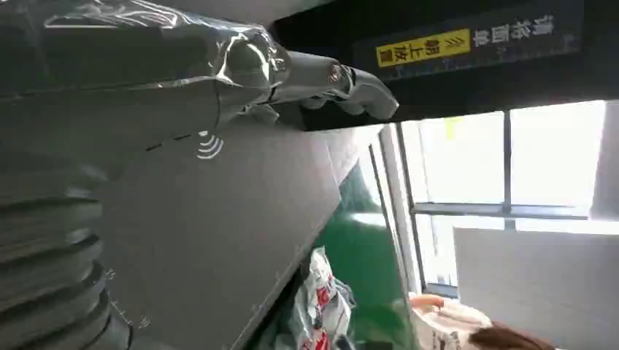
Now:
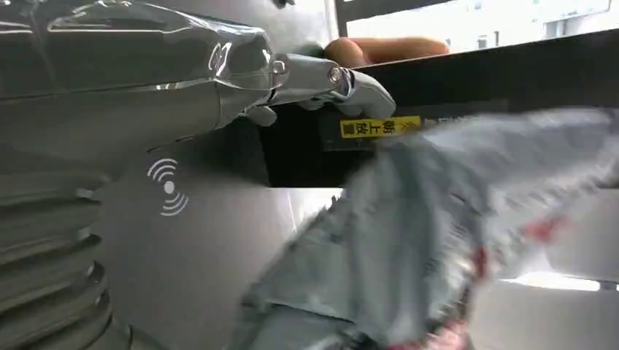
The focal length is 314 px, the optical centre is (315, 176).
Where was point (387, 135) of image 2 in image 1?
[431, 57]
